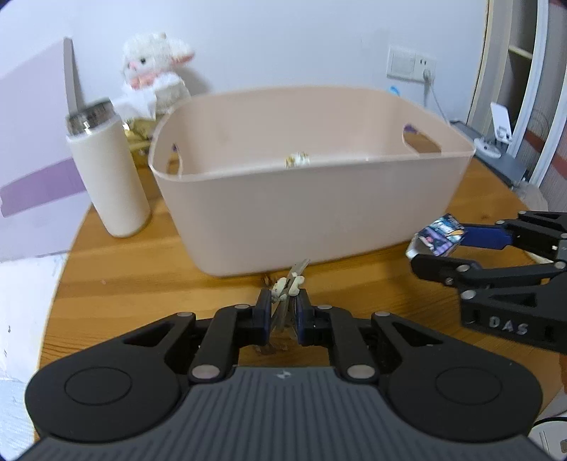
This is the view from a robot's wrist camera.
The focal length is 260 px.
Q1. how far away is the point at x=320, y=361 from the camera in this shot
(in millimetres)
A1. ~182 mm.

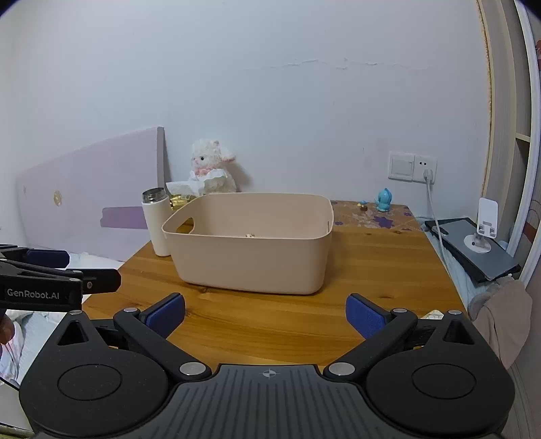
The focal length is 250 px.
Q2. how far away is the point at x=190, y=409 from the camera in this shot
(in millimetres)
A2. ~42 mm.

